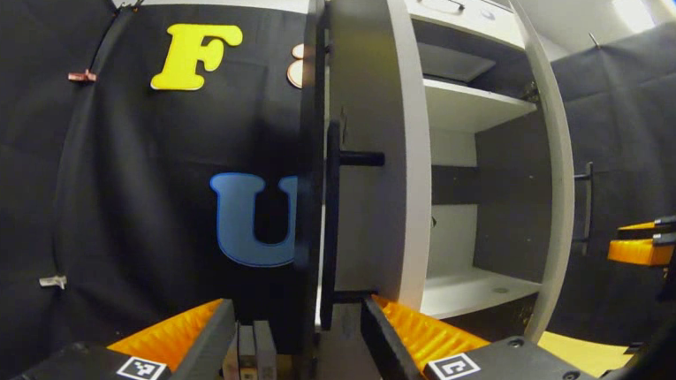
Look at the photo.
Distance of the surface at (264, 166) from the lens in centimetres? Leave out the unit.
82.5

how far apart the surface at (220, 161) and the surface at (532, 173)
[centimetres] Leave out the unit.
83.6

What's the range from the camera to the surface at (532, 173) in centimetres? Leave out the unit.
55.0

what depth is the surface at (285, 285) at
[centimetres] Leave out the unit.
83.8

Does the surface at (224, 71) lie farther from the camera than the surface at (67, 213)?
yep

